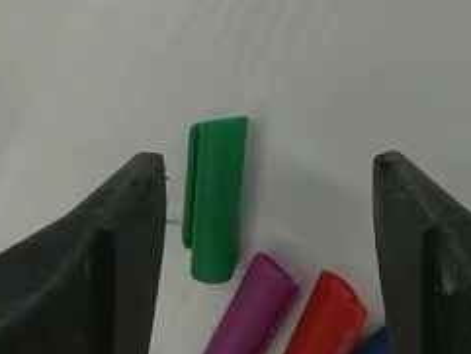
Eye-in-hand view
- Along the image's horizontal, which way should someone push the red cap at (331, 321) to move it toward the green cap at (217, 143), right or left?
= left
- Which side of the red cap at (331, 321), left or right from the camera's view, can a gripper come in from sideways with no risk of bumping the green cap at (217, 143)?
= right
